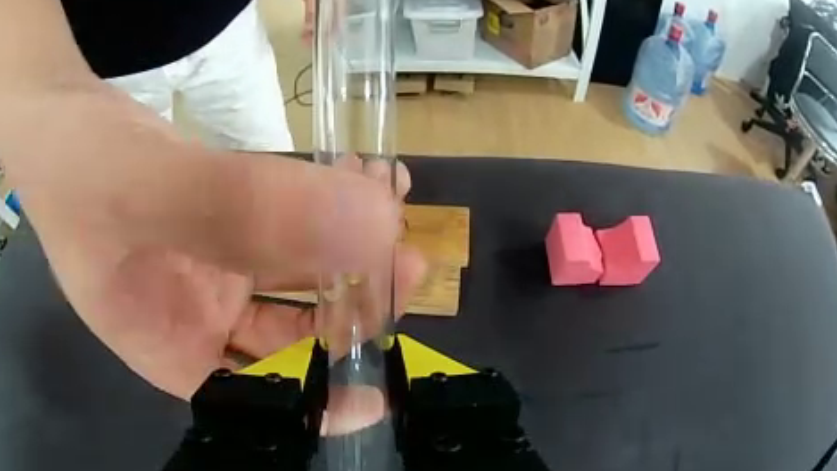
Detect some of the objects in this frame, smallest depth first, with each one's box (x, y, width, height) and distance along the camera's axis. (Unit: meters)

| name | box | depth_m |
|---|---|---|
| wooden block | [403, 205, 66, 63] | 0.203 |
| pink block | [596, 216, 64, 69] | 0.229 |
| pink block | [546, 212, 57, 73] | 0.236 |
| large plastic water bottle | [625, 25, 69, 109] | 1.113 |
| white metal shelf | [394, 21, 186, 59] | 1.436 |
| wooden block | [434, 73, 41, 22] | 1.564 |
| wooden block | [394, 73, 34, 23] | 1.606 |

